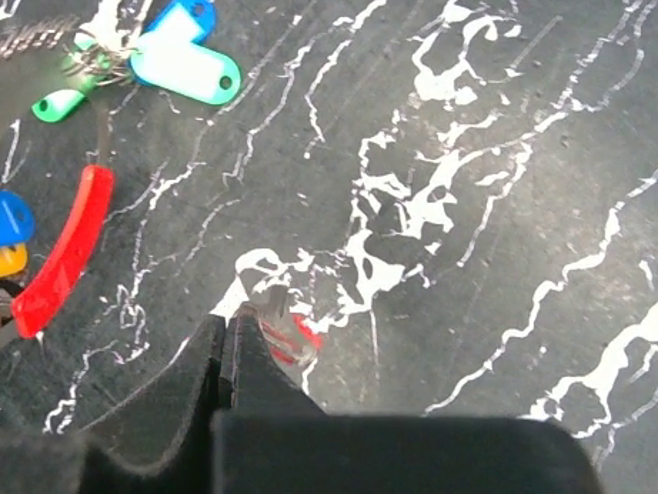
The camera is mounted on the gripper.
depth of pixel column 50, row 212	296mm
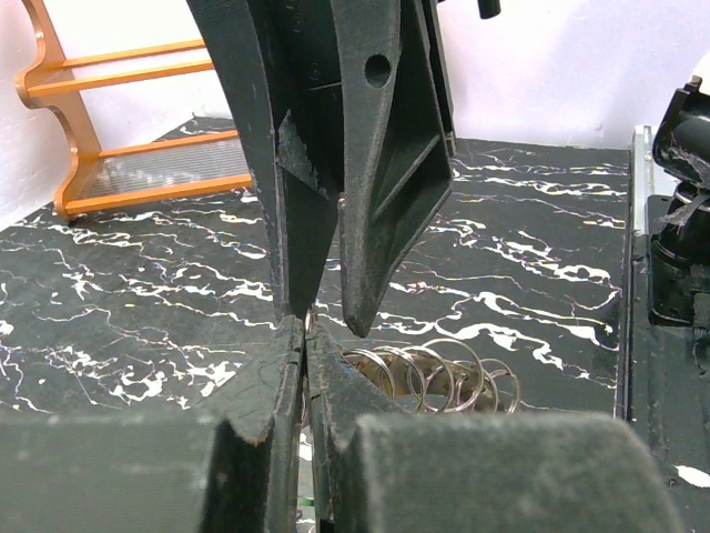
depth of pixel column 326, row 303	435mm
